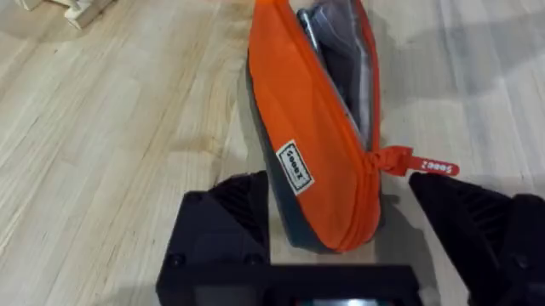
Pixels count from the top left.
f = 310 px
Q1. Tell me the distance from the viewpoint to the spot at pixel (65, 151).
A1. roughly 26.5 centimetres

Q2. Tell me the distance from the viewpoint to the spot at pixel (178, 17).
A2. roughly 35.4 centimetres

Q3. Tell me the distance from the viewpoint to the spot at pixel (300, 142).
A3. roughly 21.3 centimetres

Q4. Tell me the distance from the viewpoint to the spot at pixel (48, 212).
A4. roughly 23.9 centimetres

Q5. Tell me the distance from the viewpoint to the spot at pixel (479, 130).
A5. roughly 30.7 centimetres

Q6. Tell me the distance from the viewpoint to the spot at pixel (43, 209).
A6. roughly 24.1 centimetres

